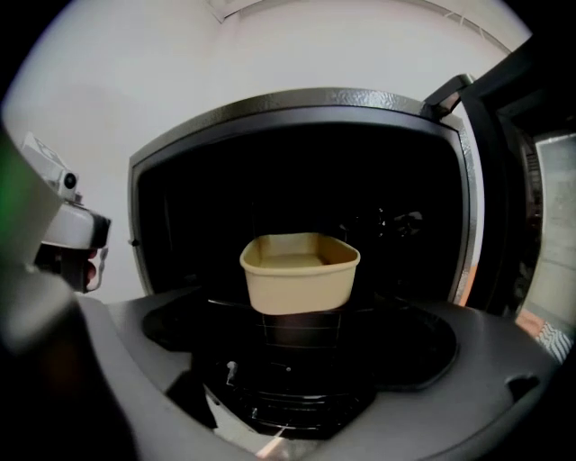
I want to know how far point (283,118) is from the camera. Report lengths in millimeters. Approx. 82 mm
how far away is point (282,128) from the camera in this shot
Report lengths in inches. Approx. 3.3 in
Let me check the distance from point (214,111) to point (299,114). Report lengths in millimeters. Approx. 73 mm
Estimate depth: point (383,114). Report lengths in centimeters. Approx. 6.9 cm
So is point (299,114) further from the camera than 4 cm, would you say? Yes
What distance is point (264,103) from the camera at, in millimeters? Approx. 81 mm
